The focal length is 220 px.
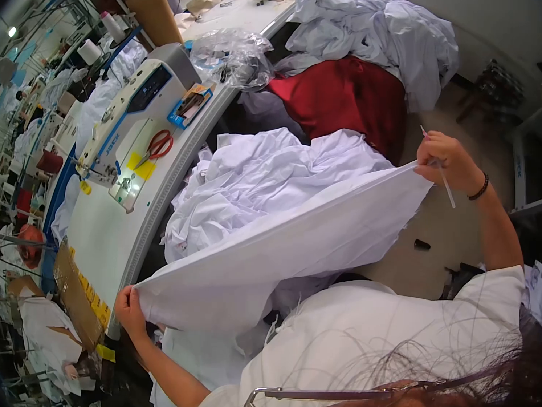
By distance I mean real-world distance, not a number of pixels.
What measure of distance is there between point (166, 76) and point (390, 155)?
978 millimetres

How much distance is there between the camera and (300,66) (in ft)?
2.876

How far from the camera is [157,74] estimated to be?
544 millimetres

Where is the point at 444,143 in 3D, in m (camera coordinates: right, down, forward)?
(0.225, -0.079, 0.218)

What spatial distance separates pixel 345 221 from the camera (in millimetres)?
377

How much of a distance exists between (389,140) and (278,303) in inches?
31.08

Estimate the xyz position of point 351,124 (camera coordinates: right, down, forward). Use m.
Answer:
(0.304, -0.305, 0.781)

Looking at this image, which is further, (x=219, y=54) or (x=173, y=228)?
(x=219, y=54)

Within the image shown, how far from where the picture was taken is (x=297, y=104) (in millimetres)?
851

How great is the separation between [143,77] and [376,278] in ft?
4.665

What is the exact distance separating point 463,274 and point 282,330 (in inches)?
47.64

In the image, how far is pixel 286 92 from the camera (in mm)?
869

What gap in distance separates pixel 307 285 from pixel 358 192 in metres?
0.454

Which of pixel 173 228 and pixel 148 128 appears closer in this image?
pixel 173 228

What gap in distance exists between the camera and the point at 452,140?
21.7 centimetres

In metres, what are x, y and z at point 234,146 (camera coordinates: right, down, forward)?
(-0.113, -0.176, 0.673)

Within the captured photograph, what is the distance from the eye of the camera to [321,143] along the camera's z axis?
0.789 m

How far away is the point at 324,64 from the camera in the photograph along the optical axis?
0.807 metres

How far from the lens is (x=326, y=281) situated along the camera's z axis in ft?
2.219

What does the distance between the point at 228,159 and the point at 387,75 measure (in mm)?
678
